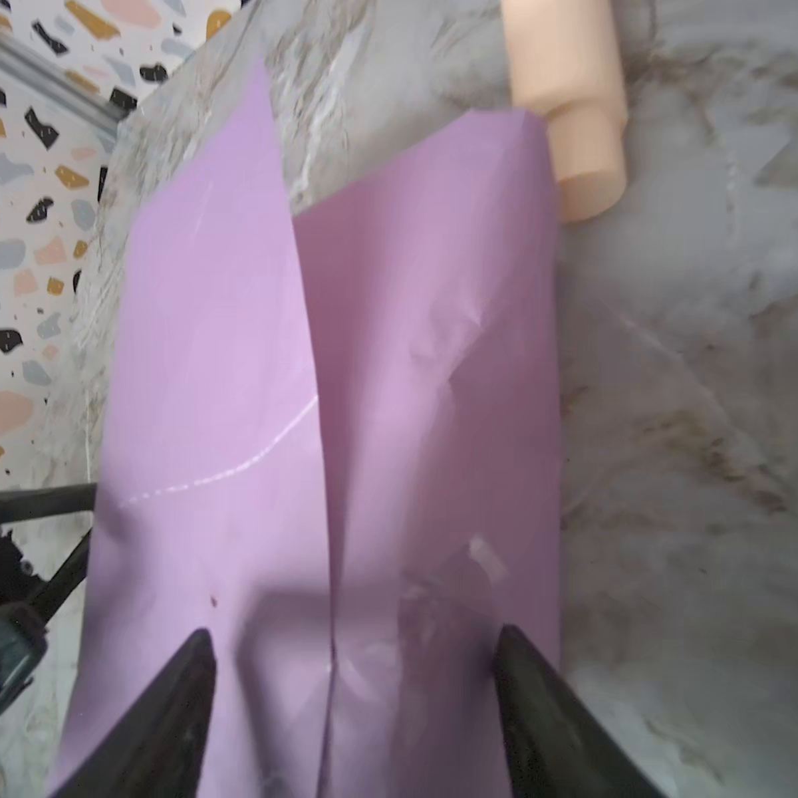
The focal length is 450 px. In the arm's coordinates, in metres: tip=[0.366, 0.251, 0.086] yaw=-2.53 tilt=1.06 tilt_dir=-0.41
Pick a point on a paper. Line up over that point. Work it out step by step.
Paper: at (268, 367)
Where the gripper would land: (349, 650)
Offset right in the image ≈ -0.001 m
Offset up in the image ≈ 0.053 m
Image right, in the arm's axes = (cos(yaw), sin(yaw)) = (cos(-2.53), sin(-2.53)) = (-0.819, -0.574)
Image up, in the arm's axes = (-sin(yaw), cos(yaw)) = (0.574, -0.819)
Move = offset right × image right + offset up × image up = -0.001 × (-0.819, -0.574) + 0.053 × (0.574, -0.819) = (0.031, -0.043) m
Target = tip + move = (0.366, 0.251) + (0.031, -0.043) = (0.397, 0.208) m
Length of the move = √(0.031² + (-0.043)²) = 0.053 m
Lined up before the move (within 0.02 m)? 0.053 ≥ 0.02, so no
